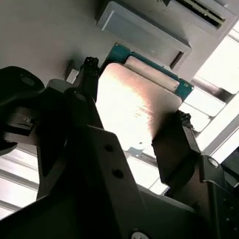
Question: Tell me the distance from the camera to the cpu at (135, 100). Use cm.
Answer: 14.9 centimetres

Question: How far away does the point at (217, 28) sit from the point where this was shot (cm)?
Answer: 15.9 centimetres

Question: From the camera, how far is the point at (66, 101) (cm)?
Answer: 10.7 centimetres

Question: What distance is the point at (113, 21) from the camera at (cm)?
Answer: 16.9 centimetres

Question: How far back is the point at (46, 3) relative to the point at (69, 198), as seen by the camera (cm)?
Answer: 9.8 centimetres

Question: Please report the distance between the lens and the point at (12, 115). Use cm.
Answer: 10.0 centimetres

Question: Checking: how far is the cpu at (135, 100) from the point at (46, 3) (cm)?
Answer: 8.2 centimetres

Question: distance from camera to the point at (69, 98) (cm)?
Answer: 10.8 centimetres

